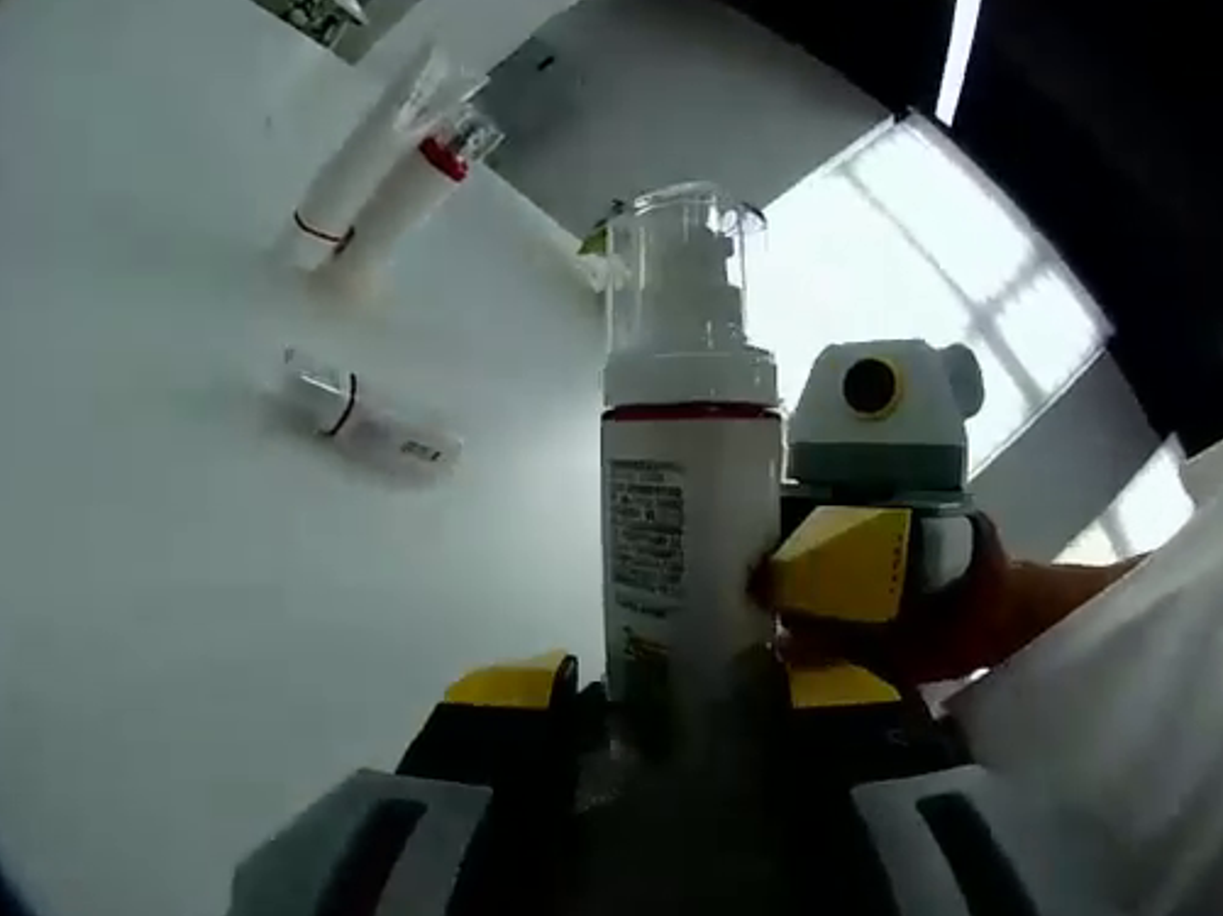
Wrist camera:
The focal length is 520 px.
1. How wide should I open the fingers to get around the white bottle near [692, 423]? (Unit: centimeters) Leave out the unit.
3.0
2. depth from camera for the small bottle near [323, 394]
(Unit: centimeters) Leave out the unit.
21.8
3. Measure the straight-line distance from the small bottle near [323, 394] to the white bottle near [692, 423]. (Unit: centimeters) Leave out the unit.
22.2
